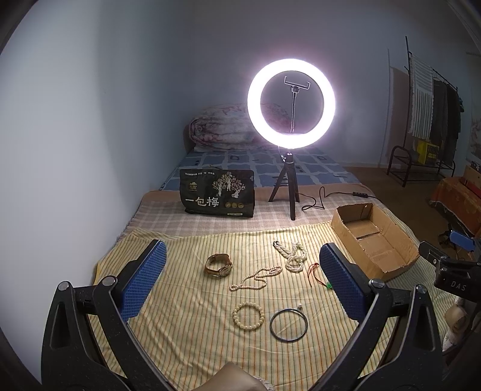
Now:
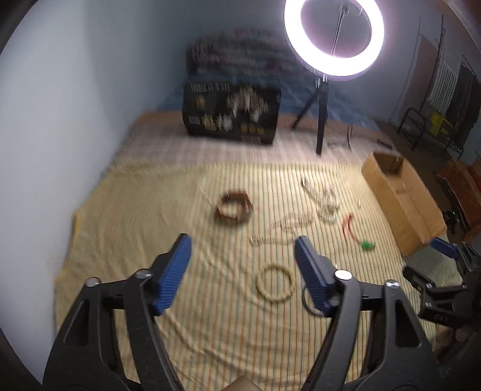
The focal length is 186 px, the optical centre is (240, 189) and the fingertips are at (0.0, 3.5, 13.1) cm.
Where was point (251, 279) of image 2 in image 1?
[229, 314]
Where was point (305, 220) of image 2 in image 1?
[274, 271]
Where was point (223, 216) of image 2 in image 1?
[210, 271]
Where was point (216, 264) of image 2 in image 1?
[204, 304]
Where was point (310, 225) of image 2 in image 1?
[278, 274]
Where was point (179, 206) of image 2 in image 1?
[177, 264]
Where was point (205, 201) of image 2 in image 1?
[198, 262]
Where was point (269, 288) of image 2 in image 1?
[243, 320]
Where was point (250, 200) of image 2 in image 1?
[231, 260]
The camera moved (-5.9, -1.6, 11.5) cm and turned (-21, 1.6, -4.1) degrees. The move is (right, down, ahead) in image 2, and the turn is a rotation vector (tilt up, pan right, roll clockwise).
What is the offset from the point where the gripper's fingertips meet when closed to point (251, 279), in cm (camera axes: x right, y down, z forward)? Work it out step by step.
Match in image 1: (229, 314)
Lens distortion: too large to triangulate
Depth ≈ 24.7 cm
Right of the camera ≈ 1.6 cm
Down from the camera ≈ 13.0 cm
From the fingertips = (right, down, depth) - fingertips = (1.6, 13.0, 24.7) - (0.0, 3.5, 13.1) = (1.6, 9.5, 11.6) cm
If I closed now, would that point be between the fingertips? no
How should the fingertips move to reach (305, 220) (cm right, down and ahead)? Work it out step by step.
Match in image 1: (274, 271)
Lens distortion: small
With the camera's turn undone = (274, 271) rotated by (21, -1.6, 4.1) degrees = (263, 200)
Shift in x = 263 - 305 = -42 px
Pixels from centre = 263 - 240 = 23 px
Depth = (focal length · move right - pixels from centre · move ahead) / shift = (186 · (-5.9) - 23 · 11.5) / (-42) = (-1097.4 - 264.5) / (-42) = -1361.9 / (-42) = 32.4 cm
Right of the camera ≈ 11.8 cm
Down from the camera ≈ 5.6 cm
From the fingertips = (right, down, depth) - fingertips = (11.8, 5.6, 32.4) - (0.0, 3.5, 13.1) = (11.8, 2.1, 19.3) cm
If I closed now, would that point be between the fingertips? no
